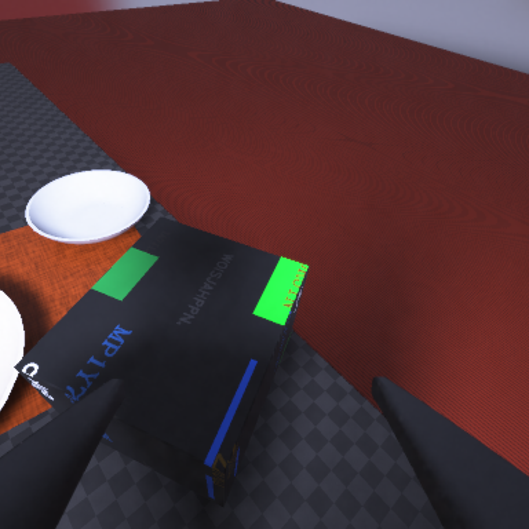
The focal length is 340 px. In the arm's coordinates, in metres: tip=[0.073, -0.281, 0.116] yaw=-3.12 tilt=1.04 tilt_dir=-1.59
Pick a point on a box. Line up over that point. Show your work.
Box: at (177, 350)
Going straight down, the gripper lands at: (234, 485)
Gap right in the image ≈ -0.031 m
Gap up in the image ≈ 0.042 m
Image right, in the arm's axes = (cos(yaw), sin(yaw)) = (cos(-3.12), sin(-3.12)) = (-1.000, -0.022)
Image up, in the arm's axes = (-sin(yaw), cos(yaw)) = (0.022, -1.000)
Move = gap right * image right + gap up * image up = -0.031 * (-1.000, -0.022) + 0.042 * (0.022, -1.000) = (0.032, -0.041) m
Goal = tip + move = (0.073, -0.281) + (0.032, -0.041) = (0.105, -0.322) m
Distance to move = sqrt(0.032^2 + (-0.041)^2) = 0.052 m
Lined up already (within 0.02 m)? 0.052 >= 0.02, so no
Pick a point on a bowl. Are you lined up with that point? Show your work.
Bowl: at (88, 207)
Going straight down, the gripper lands at: (234, 485)
Gap right in the image ≈ -0.163 m
Gap up in the image ≈ 0.256 m
Image right, in the arm's axes = (cos(yaw), sin(yaw)) = (cos(-3.12), sin(-3.12)) = (-1.000, -0.022)
Image up, in the arm's axes = (-sin(yaw), cos(yaw)) = (0.022, -1.000)
Move = gap right * image right + gap up * image up = -0.163 * (-1.000, -0.022) + 0.256 * (0.022, -1.000) = (0.169, -0.252) m
Goal = tip + move = (0.073, -0.281) + (0.169, -0.252) = (0.242, -0.533) m
Distance to move = sqrt(0.169^2 + (-0.252)^2) = 0.303 m
Lined up (within 0.02 m)? 0.303 >= 0.02, so no
